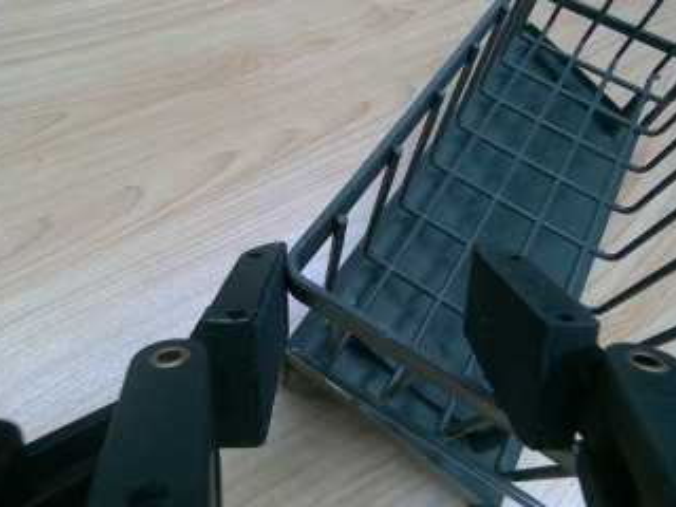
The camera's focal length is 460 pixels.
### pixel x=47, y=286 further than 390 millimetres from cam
nope

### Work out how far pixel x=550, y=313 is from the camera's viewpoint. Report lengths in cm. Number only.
8

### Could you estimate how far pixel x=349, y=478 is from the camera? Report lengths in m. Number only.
0.17

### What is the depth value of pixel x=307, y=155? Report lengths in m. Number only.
0.24

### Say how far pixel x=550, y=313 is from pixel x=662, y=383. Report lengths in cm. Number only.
2

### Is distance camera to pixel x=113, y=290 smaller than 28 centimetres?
yep

